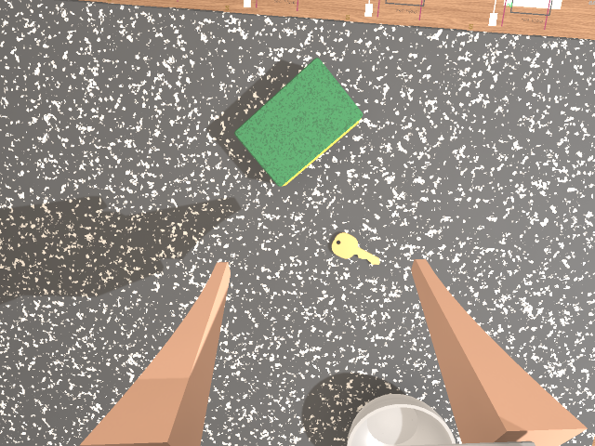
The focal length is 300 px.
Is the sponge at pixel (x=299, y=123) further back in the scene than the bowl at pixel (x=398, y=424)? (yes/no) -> No
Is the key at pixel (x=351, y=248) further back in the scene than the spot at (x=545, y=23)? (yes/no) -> No
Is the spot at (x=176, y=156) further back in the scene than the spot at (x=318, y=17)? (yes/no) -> No
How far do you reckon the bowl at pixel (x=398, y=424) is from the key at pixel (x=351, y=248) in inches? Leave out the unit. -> 7.1
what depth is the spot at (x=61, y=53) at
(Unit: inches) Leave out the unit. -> 10.8
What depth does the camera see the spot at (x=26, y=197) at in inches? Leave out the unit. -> 11.7
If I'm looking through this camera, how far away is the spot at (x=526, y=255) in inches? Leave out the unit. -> 10.4
